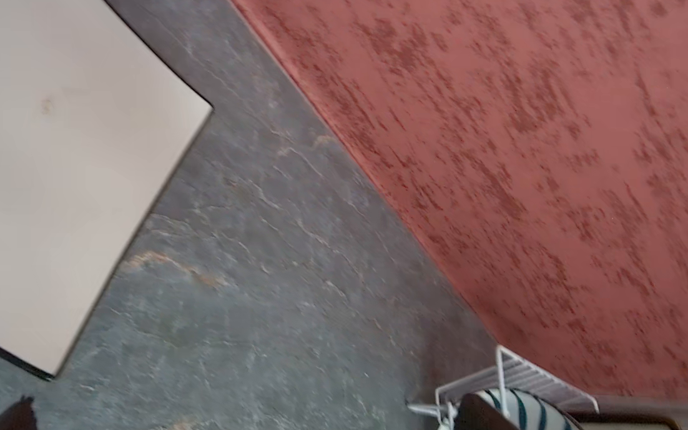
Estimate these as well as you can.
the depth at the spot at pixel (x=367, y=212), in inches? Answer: around 21.8 inches
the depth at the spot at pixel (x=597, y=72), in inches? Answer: around 17.6 inches
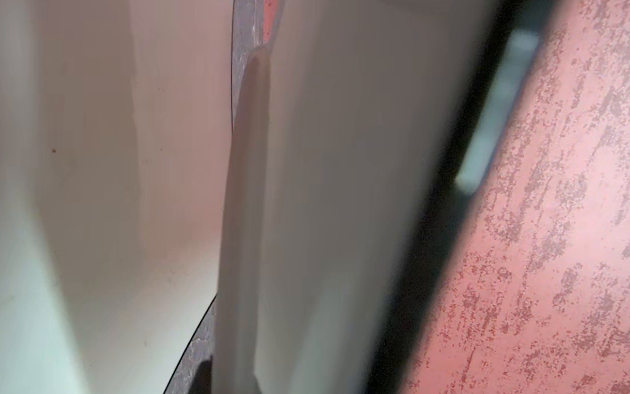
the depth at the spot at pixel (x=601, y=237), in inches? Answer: around 18.3 inches
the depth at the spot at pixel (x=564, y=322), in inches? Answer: around 20.5 inches
